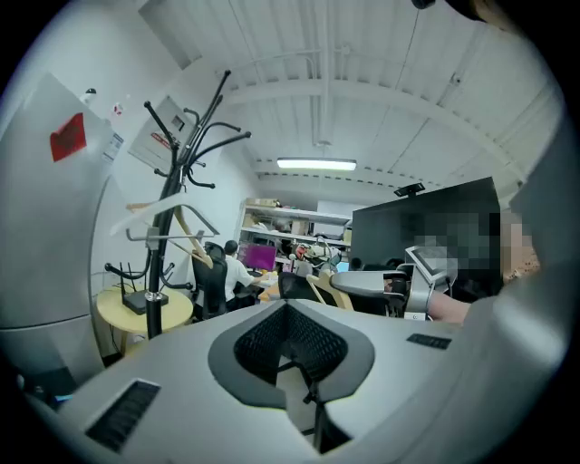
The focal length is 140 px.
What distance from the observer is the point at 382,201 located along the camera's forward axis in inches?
106.65

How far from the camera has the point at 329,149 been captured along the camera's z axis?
2.15 meters

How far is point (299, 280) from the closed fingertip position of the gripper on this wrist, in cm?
85.9

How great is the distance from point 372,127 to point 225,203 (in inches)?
96.31

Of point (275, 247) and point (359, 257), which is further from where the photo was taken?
point (275, 247)

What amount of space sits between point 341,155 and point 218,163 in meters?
2.04

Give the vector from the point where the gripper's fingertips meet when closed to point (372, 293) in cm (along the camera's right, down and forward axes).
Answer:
(10.5, 3.5, 4.4)

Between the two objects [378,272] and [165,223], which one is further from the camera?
[165,223]

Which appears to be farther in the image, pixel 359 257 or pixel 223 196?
pixel 223 196

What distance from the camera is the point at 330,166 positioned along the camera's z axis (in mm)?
1887

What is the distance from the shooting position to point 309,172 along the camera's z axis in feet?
9.69

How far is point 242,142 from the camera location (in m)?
2.21

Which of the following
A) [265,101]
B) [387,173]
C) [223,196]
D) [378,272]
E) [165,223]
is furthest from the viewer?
[387,173]

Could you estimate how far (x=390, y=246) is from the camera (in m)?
0.94

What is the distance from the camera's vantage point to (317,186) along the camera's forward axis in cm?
301.7

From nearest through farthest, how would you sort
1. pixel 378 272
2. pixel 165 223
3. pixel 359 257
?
1. pixel 378 272
2. pixel 165 223
3. pixel 359 257

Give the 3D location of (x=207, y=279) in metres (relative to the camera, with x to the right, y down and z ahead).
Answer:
(-0.774, 0.502, 1.146)

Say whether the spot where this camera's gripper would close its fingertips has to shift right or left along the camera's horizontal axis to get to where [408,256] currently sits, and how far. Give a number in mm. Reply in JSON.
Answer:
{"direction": "right", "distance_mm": 170}

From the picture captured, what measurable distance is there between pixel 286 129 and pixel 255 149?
849 millimetres

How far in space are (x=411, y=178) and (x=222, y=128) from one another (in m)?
3.51

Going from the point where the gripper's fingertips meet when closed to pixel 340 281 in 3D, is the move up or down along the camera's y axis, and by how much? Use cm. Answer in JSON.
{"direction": "down", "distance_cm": 2.5}

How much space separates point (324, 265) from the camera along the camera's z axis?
2.629ft

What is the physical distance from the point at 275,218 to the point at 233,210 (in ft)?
3.52

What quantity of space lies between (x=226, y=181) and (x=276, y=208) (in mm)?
955

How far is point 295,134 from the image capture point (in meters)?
1.95

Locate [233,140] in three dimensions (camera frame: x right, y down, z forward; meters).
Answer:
(-0.171, -0.274, 0.369)

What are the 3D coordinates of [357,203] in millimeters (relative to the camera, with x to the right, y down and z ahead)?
(1685, -578, 3082)
